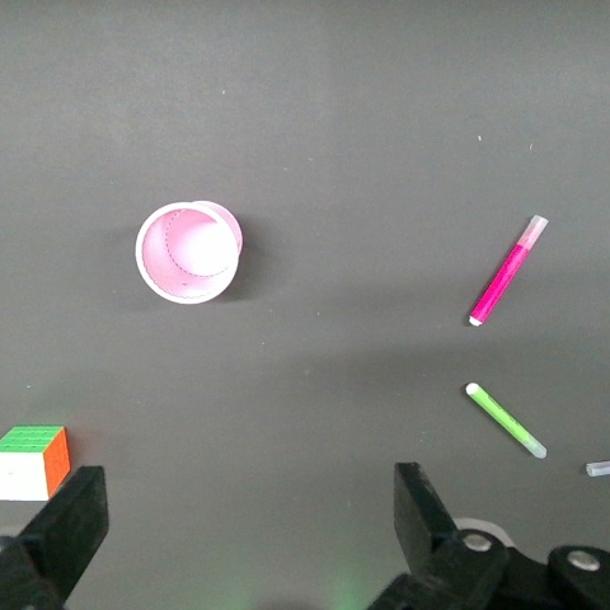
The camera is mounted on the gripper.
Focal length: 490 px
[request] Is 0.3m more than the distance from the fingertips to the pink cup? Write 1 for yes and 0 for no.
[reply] 0
